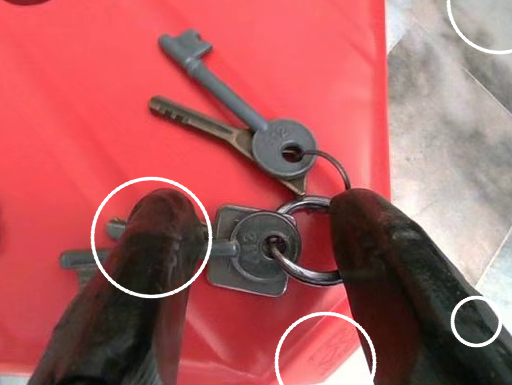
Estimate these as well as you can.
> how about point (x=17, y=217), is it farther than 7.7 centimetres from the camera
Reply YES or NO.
YES
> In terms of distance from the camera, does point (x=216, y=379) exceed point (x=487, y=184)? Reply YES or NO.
NO
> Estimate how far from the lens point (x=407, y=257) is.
6.6 centimetres
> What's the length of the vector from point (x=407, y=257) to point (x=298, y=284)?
5.0 centimetres
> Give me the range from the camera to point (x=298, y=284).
11.2 centimetres
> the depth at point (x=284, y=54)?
13.3 centimetres
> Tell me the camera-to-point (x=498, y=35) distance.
63.3 centimetres
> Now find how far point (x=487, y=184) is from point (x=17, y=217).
62.6 centimetres
